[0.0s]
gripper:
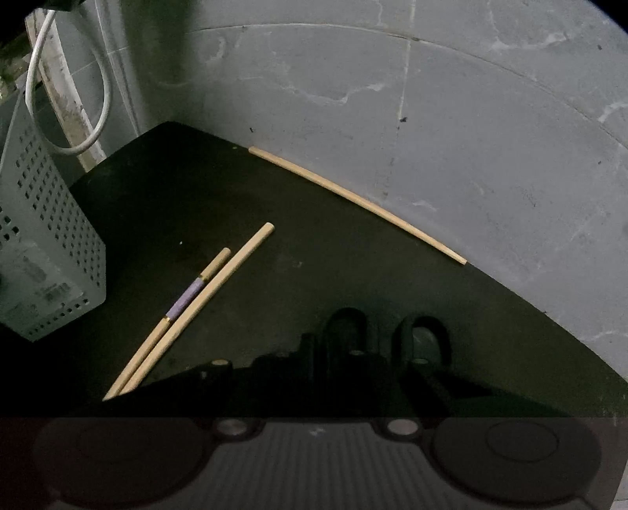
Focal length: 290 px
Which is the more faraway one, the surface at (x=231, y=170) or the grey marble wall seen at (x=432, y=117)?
the surface at (x=231, y=170)
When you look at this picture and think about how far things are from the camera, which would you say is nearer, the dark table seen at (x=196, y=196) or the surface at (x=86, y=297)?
the surface at (x=86, y=297)
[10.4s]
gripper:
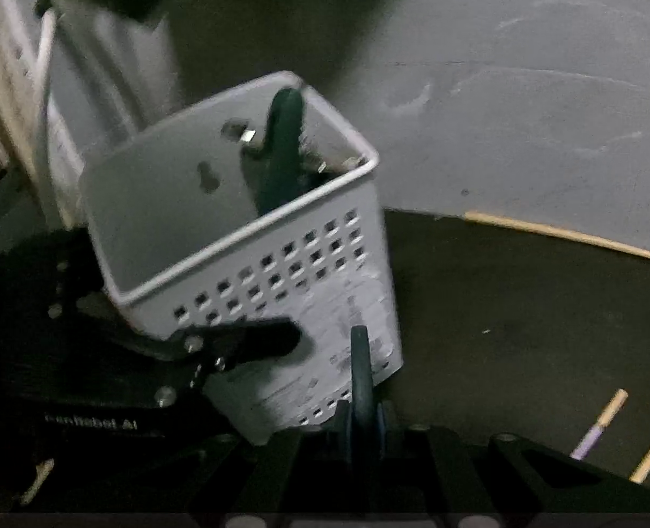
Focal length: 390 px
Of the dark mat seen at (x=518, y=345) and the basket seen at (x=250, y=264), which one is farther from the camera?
the dark mat
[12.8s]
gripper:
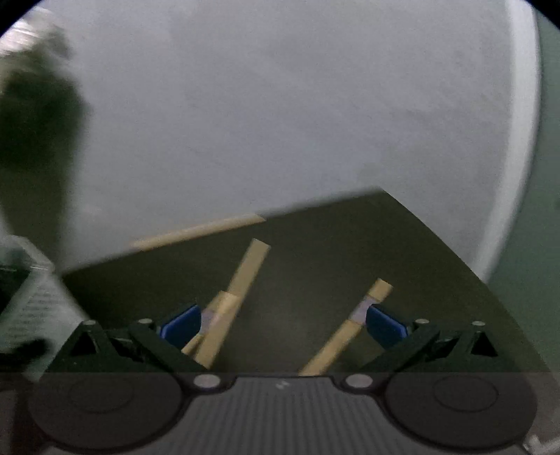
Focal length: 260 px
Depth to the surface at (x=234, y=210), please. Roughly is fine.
around 433 mm
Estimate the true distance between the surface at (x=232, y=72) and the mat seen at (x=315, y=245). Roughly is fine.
around 278 mm
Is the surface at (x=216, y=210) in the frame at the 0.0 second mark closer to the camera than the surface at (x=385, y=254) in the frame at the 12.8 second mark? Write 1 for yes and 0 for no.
1
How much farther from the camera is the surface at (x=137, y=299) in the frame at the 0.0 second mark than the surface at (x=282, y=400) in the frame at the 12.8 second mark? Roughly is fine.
140 mm
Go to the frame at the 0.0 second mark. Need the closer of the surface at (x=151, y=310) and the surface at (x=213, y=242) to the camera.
the surface at (x=151, y=310)
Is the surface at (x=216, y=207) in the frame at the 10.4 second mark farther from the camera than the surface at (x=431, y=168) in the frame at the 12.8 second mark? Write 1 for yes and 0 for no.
0
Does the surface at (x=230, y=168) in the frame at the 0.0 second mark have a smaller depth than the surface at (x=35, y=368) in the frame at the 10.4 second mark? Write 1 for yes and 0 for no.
0
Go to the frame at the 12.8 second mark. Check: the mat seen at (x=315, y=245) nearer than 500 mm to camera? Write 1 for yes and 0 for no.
1
